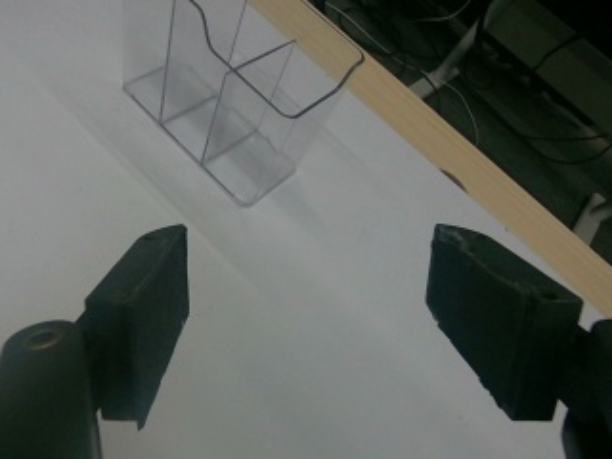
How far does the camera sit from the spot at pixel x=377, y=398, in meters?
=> Approx. 0.242 meters.
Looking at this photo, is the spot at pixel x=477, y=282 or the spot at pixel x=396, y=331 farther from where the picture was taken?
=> The spot at pixel x=396, y=331.
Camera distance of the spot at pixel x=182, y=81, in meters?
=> Approx. 0.235 meters.
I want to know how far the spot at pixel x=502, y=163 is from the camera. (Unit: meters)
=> Approx. 1.514 meters.
